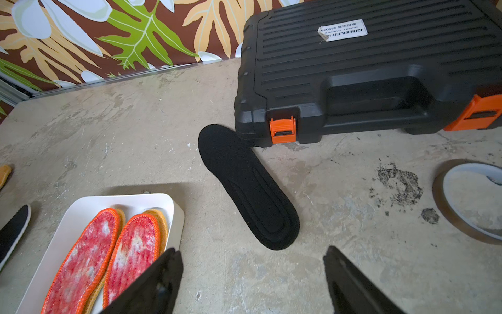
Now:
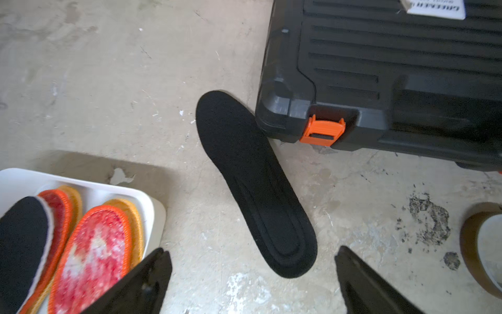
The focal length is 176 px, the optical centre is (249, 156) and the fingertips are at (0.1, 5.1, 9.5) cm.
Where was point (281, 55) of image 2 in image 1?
[244, 87]
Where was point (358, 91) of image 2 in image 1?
[296, 95]
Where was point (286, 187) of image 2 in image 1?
[269, 181]
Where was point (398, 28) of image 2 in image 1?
[321, 52]
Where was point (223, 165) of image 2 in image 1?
[220, 173]
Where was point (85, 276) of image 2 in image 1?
[128, 266]
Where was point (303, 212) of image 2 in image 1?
[286, 197]
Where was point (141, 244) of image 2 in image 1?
[165, 240]
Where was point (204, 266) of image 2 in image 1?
[210, 254]
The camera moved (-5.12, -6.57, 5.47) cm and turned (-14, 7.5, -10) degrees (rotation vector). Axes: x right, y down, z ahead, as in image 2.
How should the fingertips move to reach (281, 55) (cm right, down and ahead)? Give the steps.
In image 1: (244, 87)
Lens distortion: small
Corrected for the turn = (244, 87) rotated by (14, -7.5, 10) degrees = (236, 28)
Parallax in x = 236 - 281 = -45 px
Pixels from centre = 236 - 249 = -13 px
Depth = (focal length * move right - pixels from centre * move ahead) / parallax = (176 * (-5.12) - (-13) * 5.47) / (-45) = (-901.12 - (-71.11)) / (-45) = -830.01 / (-45) = 18.4 cm
Right of the camera: about 3.4 cm
Down from the camera: about -9.8 cm
Offset = (right, down, depth) - fingertips = (3.4, -9.8, 18.4) - (0.1, 5.1, 9.5) = (3.3, -14.9, 8.9) cm
Is that point where the fingertips would close? no
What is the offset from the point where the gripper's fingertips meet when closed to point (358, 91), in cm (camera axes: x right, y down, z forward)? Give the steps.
In image 1: (296, 95)
Lens distortion: small
Corrected for the turn = (296, 95) rotated by (14, -7.5, 10) degrees = (291, 53)
Parallax in x = 291 - 358 = -67 px
Pixels from centre = 291 - 249 = 42 px
Depth = (focal length * move right - pixels from centre * move ahead) / parallax = (176 * (-5.12) - 42 * 5.47) / (-67) = (-901.12 - 229.74) / (-67) = -1130.86 / (-67) = 16.9 cm
Right of the camera: about 10.4 cm
Down from the camera: about -5.8 cm
Offset = (right, down, depth) - fingertips = (10.4, -5.8, 16.9) - (0.1, 5.1, 9.5) = (10.3, -10.9, 7.4) cm
Is that point where the fingertips would close? no
